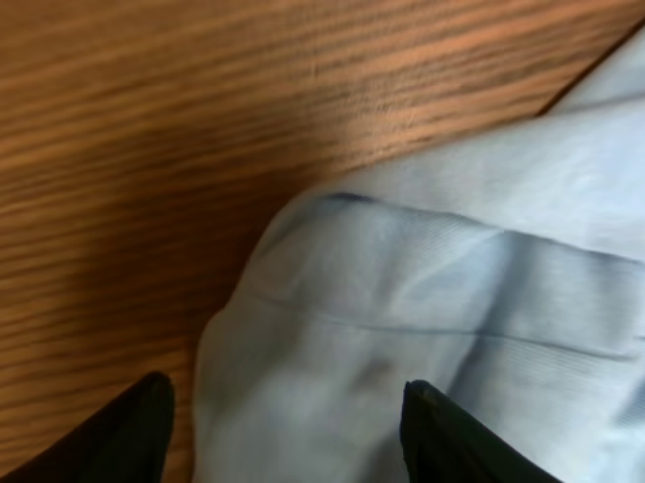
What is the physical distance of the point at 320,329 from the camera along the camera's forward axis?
0.379 feet

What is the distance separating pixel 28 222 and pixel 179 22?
2.55 inches

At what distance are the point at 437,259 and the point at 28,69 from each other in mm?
115

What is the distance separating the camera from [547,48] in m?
0.110

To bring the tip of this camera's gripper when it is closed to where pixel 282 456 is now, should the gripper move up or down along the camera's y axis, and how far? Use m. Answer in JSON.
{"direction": "down", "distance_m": 0.026}

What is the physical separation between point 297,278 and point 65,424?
7.8 cm

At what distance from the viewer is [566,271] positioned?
0.117 meters

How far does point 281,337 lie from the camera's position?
115mm

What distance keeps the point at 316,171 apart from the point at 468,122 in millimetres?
40

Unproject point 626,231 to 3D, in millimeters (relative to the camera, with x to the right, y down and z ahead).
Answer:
(77, -3, 116)

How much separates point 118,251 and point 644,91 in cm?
13.8

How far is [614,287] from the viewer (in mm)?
119

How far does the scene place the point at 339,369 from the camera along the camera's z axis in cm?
11.4

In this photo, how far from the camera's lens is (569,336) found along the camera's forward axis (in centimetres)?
12.0

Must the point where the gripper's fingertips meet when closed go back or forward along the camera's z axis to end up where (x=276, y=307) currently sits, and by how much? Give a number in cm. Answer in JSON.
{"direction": "forward", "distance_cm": 2.0}

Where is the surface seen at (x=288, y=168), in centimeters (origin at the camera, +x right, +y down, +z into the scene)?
(-0.9, -1.9, 11.0)

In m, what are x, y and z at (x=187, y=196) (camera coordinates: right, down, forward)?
(-0.035, -0.012, 0.110)

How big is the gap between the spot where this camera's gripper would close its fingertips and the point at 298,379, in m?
0.021

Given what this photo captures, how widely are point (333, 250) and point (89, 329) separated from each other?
0.228ft

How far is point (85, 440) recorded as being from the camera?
0.201 feet

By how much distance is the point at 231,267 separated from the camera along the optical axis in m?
0.113

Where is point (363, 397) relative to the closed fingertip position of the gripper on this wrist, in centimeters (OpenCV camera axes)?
(1.8, 0.7, 2.0)
